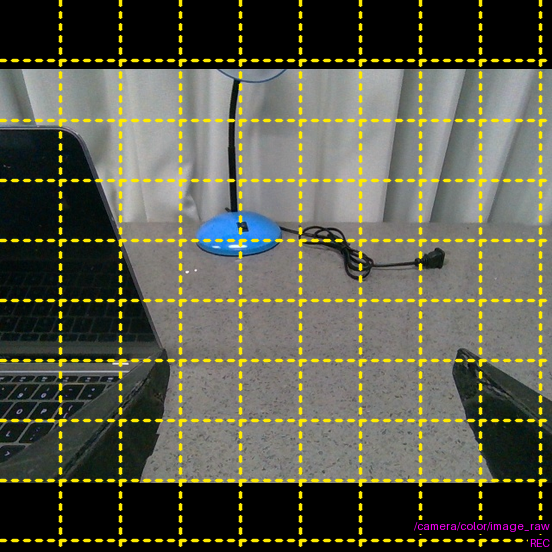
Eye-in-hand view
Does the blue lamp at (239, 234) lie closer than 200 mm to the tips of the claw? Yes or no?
No
